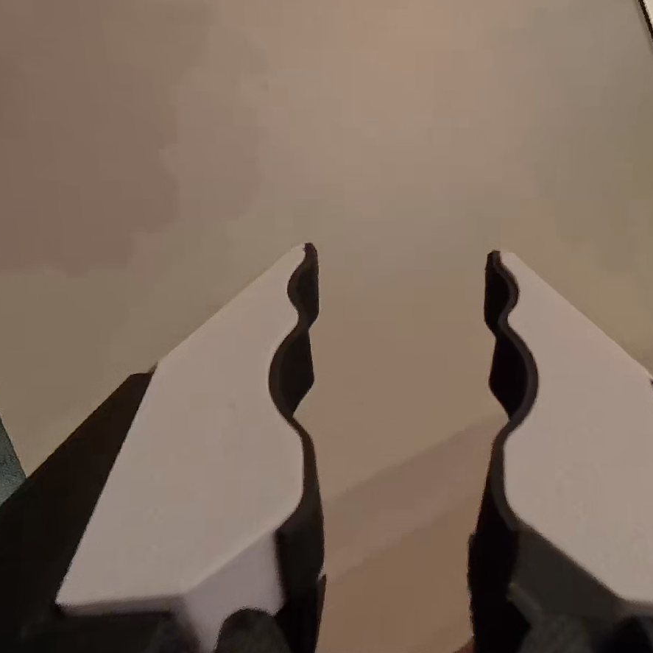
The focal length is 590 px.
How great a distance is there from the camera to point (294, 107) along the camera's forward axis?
0.943 feet

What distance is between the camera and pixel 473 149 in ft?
1.032

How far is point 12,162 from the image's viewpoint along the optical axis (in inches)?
10.01

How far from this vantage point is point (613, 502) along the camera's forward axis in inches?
2.74

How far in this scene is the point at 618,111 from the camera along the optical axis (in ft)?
1.130

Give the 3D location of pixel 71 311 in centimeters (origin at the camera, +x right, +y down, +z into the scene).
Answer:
(-10.1, -0.7, 25.8)

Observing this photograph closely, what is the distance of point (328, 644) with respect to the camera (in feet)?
0.926

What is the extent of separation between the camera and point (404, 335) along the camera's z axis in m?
0.300

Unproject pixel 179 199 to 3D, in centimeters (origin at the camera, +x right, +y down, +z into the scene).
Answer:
(-6.2, -5.7, 27.2)

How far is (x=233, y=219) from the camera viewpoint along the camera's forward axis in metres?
0.278

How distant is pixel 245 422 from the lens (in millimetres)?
87
